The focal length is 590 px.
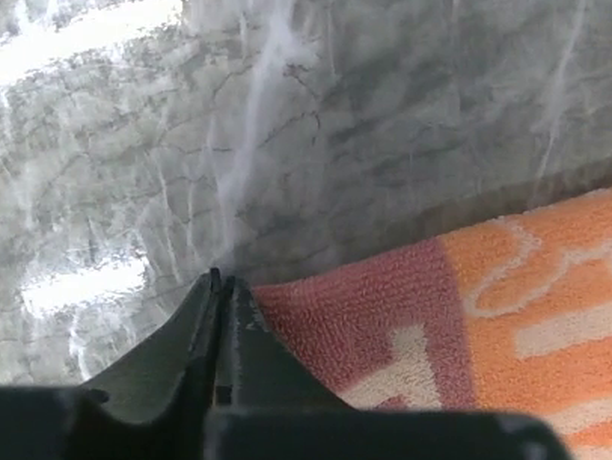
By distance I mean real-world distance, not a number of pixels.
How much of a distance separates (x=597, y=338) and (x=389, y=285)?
0.056m

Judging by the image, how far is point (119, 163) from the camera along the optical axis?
13.8 cm

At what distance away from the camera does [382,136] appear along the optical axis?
0.465 feet

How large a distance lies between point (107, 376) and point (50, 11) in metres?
0.085

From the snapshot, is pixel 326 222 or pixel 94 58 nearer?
pixel 94 58

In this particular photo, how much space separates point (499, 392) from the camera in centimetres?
16.1

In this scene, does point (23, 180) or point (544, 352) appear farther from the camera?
point (544, 352)

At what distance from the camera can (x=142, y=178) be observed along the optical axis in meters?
0.139

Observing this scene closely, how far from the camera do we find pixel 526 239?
14.9 centimetres

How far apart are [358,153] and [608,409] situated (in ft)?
0.321

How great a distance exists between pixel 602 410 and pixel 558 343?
0.085 ft

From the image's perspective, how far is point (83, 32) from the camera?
12.6 cm

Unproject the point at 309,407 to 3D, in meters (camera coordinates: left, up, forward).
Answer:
(0.000, -0.010, 0.034)

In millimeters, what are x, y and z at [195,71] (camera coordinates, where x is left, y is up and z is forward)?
(25, 36, 132)

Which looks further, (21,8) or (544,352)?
(544,352)

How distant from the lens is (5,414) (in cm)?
3.2

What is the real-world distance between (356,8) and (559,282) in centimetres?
8.3

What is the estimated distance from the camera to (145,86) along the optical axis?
5.19 inches

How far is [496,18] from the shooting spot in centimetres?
13.5

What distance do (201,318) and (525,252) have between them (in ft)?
0.274

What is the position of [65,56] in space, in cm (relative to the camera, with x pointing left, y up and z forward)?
(5.4, 3.9, 12.7)
